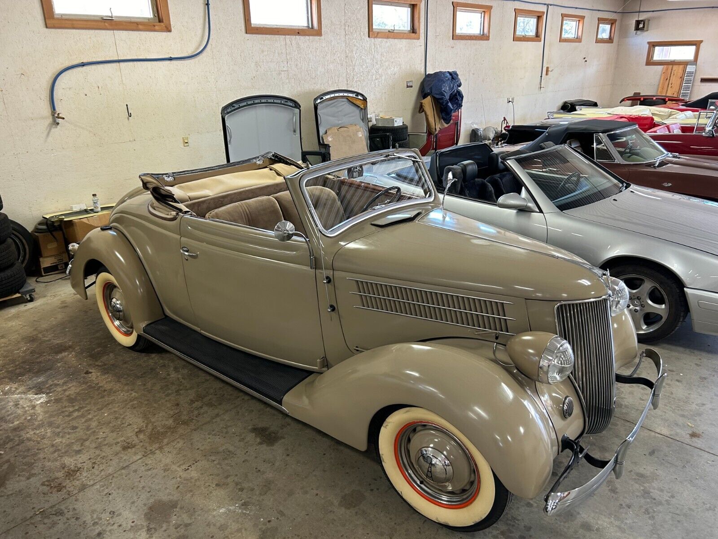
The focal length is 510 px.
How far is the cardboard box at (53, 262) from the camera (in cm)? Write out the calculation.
Edges: (39, 266), (68, 261)
Physical size ≈ 35.7 cm
Size in pixels = sqrt((68 - 39)^2 + (266 - 261)^2) = 29 px
Depth = focal length * physical size / size in pixels = 510 * 35.7 / 29 = 627.8 cm
